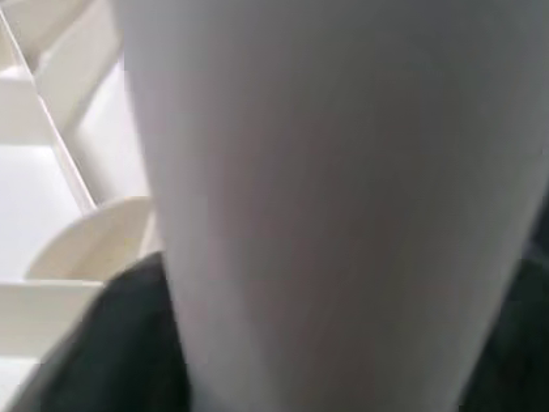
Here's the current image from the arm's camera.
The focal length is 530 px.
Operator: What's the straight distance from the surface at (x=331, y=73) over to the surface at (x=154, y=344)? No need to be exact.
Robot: From the surface at (x=331, y=73) to the surface at (x=154, y=344) it is 4cm.
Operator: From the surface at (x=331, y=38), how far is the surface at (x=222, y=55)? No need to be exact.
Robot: The real-world distance between the surface at (x=331, y=38) and the surface at (x=222, y=55) is approximately 1cm.
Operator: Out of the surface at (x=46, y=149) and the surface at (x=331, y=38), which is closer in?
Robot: Of the surface at (x=46, y=149) and the surface at (x=331, y=38), the lower depth value goes to the surface at (x=331, y=38).
